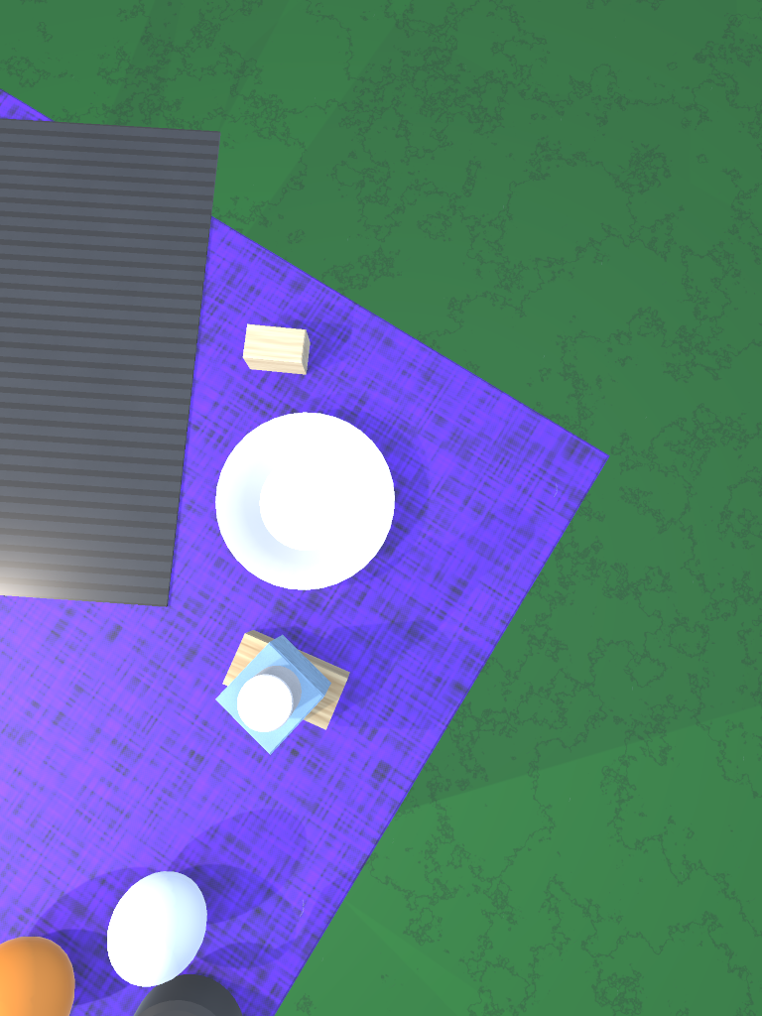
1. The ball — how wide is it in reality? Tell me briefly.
The breadth of the ball is about 0.064 m.
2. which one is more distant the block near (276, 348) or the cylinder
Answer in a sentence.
Of the block near (276, 348) and the cylinder, the more distant from the viewpoint is the block.
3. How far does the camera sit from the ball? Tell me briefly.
The ball lies at roughly 0.385 m from the camera.
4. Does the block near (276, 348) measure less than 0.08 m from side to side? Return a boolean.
True
